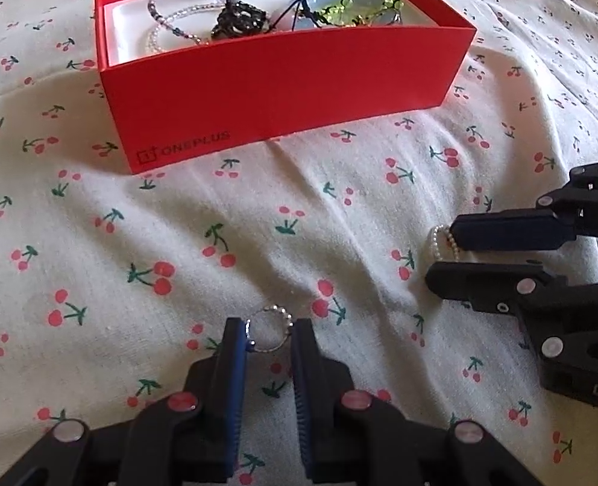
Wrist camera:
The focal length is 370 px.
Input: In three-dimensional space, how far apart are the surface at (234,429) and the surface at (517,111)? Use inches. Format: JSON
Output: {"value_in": 9.2}
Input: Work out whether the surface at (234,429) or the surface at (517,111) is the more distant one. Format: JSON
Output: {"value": "surface at (517,111)"}
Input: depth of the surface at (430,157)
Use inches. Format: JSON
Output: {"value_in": 6.8}
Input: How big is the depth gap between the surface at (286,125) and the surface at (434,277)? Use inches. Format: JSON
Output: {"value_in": 0.9}
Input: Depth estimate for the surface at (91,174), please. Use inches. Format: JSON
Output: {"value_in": 5.5}
